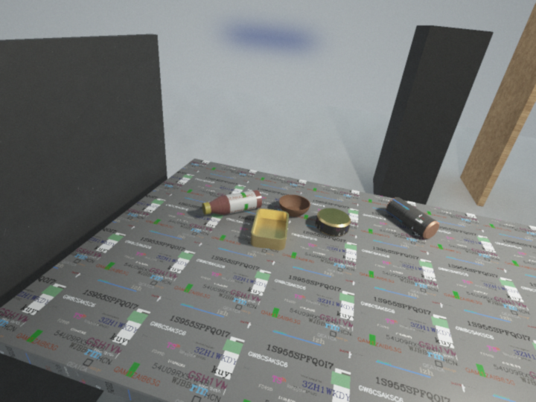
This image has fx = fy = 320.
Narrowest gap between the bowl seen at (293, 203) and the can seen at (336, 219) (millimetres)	28 mm
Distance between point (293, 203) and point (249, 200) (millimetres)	138 mm
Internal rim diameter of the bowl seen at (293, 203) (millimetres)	80 mm
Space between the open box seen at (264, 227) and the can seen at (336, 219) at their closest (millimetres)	72 mm
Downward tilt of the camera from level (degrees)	30 degrees
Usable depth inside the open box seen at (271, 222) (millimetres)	26 mm
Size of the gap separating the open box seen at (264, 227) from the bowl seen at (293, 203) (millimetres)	15 mm
